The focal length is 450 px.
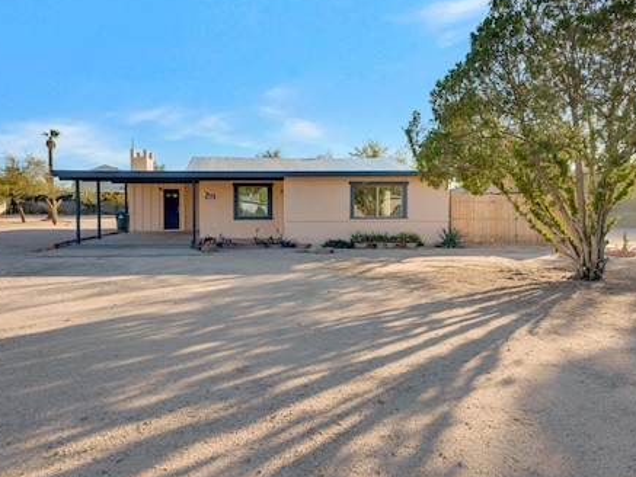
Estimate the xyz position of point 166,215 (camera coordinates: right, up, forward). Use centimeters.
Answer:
(-729, 109, 2120)

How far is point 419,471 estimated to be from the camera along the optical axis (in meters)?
2.59

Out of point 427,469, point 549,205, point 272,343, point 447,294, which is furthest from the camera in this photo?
point 549,205

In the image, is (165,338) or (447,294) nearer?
(165,338)

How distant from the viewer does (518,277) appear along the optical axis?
9.83 meters

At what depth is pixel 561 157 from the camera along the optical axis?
853 centimetres

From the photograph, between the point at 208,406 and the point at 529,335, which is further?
the point at 529,335

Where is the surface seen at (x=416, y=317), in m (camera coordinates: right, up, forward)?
(1.27, -1.03, 6.11)

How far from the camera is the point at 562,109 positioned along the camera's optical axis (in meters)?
8.69

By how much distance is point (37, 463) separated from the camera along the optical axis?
2.49m

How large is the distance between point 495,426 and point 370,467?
1.04m

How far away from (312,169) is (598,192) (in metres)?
9.73

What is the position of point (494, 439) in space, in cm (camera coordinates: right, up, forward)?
(108, -124, 298)

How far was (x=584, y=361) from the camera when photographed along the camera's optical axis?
179 inches

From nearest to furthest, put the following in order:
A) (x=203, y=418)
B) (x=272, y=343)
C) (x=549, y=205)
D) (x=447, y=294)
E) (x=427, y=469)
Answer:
(x=427, y=469), (x=203, y=418), (x=272, y=343), (x=447, y=294), (x=549, y=205)

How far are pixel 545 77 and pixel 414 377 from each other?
697cm

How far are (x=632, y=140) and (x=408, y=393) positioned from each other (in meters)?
7.04

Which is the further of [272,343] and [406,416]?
[272,343]

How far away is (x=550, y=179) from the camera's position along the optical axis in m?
9.26

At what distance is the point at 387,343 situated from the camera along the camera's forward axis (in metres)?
4.93

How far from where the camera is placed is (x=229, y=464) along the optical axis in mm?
2556

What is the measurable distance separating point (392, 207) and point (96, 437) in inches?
562

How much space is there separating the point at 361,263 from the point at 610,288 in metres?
5.07
